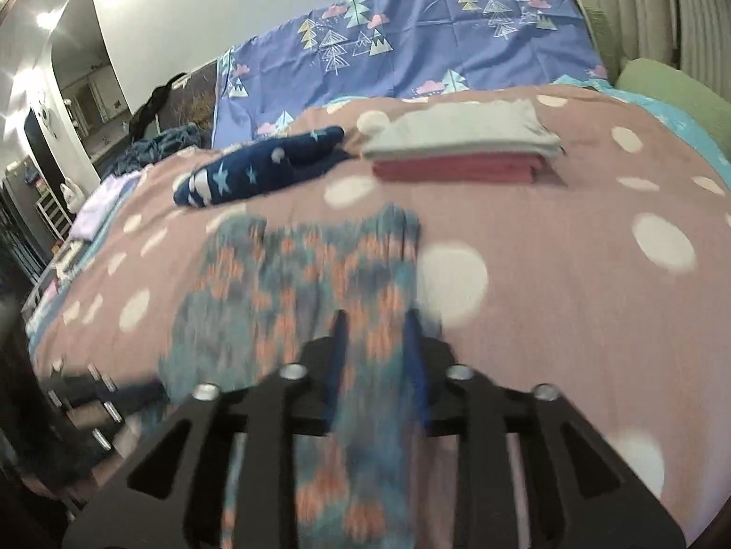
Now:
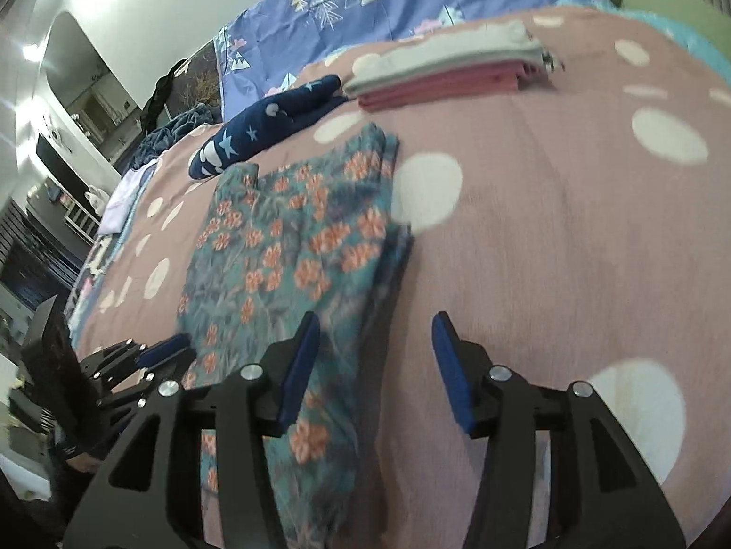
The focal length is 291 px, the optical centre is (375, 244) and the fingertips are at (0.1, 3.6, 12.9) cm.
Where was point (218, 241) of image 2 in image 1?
[217, 290]
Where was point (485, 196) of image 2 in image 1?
[509, 296]
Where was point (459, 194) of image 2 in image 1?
[484, 290]
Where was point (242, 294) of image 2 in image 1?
[254, 362]
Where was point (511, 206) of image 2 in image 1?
[532, 308]
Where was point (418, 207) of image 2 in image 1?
[443, 298]
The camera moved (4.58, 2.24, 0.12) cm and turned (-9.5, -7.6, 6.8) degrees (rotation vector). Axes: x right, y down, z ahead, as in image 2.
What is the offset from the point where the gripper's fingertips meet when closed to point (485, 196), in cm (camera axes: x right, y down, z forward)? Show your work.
In image 1: (509, 296)
Lens distortion: too large to triangulate
Estimated depth ~ 16.1 cm
Right of the camera ~ 6.5 cm
Down from the camera ~ -2.8 cm
Offset = (right, down, depth) - fingertips = (6.5, -2.8, 16.1) - (0.1, 3.6, 12.9) = (6.4, -6.4, 3.2) cm
Between the fingers? no
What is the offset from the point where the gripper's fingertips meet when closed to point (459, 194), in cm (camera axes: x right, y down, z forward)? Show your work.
In image 1: (484, 290)
Lens distortion: small
With the camera's turn undone = (484, 290) rotated by (9.5, 7.6, -6.8) degrees = (531, 226)
Parallax in x = 531 - 459 = 72 px
Pixels from centre = 531 - 375 = 156 px
Depth = (focal length * move right - pixels from centre * move ahead) / parallax = (291 * 4.58 - 156 * 0.12) / 72 = (1332.78 - 18.72) / 72 = 1314.06 / 72 = 18.3 cm
Right of the camera ~ 5.5 cm
Down from the camera ~ -3.3 cm
Offset = (right, down, depth) - fingertips = (5.5, -3.3, 18.3) - (0.1, 3.6, 12.9) = (5.4, -6.9, 5.4) cm
Between the fingers? no
